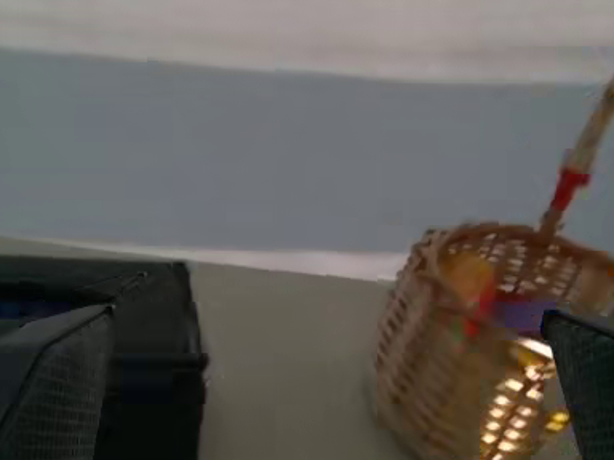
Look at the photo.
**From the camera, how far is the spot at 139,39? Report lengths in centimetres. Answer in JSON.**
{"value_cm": 66.1}

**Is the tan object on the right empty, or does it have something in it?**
It has some colourful things in it.

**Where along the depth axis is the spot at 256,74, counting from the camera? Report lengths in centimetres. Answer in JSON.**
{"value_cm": 69.0}

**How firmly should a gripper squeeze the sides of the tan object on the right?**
Squeeze it gently so the thin strips don't bend or crack.

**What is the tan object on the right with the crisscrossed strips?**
It is a wicker basket.

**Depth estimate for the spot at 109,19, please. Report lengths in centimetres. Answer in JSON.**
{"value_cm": 64.9}

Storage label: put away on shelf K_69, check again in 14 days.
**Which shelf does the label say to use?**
The label says to use shelf K_69.

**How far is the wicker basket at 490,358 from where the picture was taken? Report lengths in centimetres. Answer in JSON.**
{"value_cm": 31.2}

